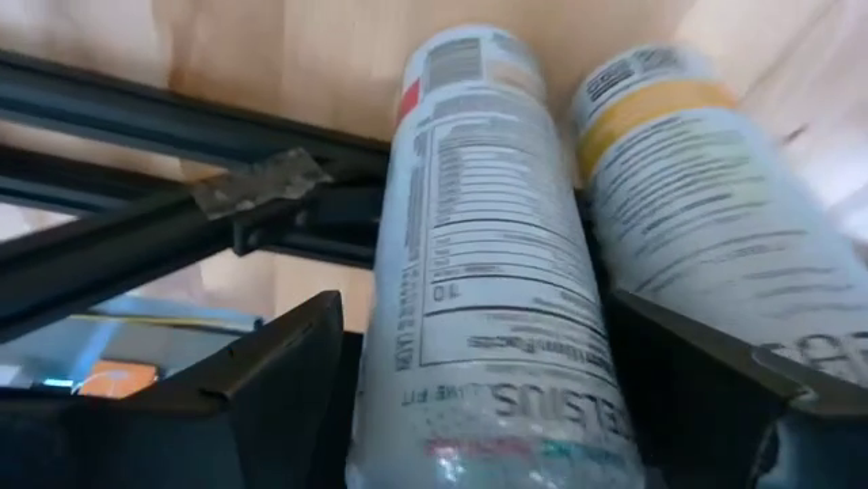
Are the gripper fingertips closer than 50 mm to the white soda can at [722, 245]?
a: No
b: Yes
a: No

